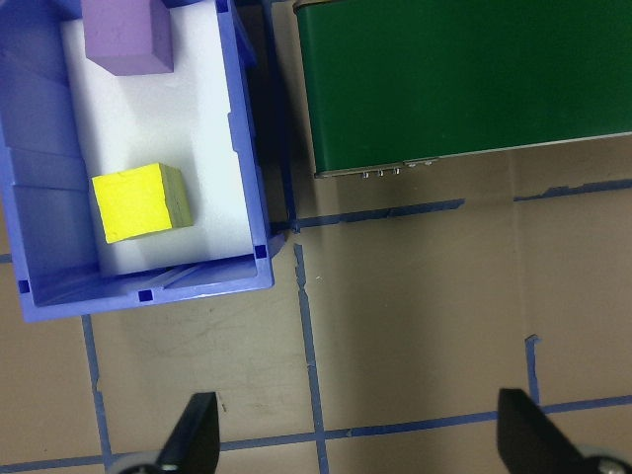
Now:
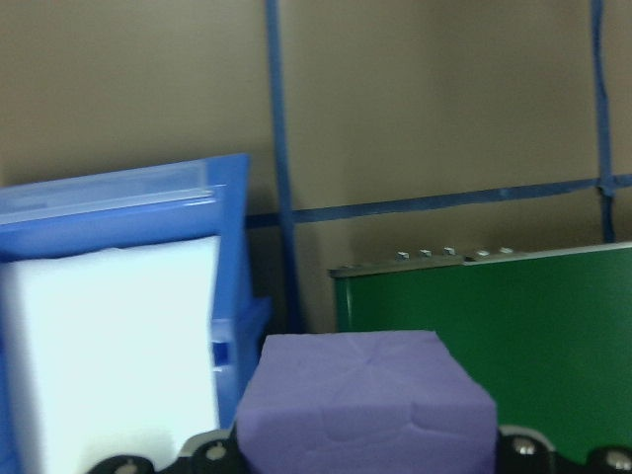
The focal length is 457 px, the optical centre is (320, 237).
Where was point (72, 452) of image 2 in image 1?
[119, 156]
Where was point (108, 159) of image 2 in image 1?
out of view
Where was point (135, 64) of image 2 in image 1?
out of view
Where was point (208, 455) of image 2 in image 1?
on the gripper
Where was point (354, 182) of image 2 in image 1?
out of view
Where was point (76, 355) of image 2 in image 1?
[120, 87]
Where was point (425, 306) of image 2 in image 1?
[360, 21]
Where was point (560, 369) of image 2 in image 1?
[453, 63]
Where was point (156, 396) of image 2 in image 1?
[178, 114]
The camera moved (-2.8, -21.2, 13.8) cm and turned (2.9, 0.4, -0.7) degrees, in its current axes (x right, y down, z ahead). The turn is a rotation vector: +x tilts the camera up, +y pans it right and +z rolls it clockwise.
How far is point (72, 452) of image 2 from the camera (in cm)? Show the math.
Same point in image 1: (119, 156)
Lens distortion: small
Without the rotation = (119, 156) rotated by (-2.9, -0.4, 0.7) degrees = (118, 177)
Disparity in y = 177 - 452 = -275 px
Pixels from centre = 177 - 237 = -60 px
Depth = (focal length * move down - pixels from centre * move ahead) / disparity = (457 * (-21.2) - (-60) * 13.8) / (-275) = (-9688.4 - (-828)) / (-275) = -8860.4 / (-275) = 32.2 cm
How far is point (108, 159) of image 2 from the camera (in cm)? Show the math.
Same point in image 1: out of view, so can't triangulate
Estimated depth ~ 35.1 cm
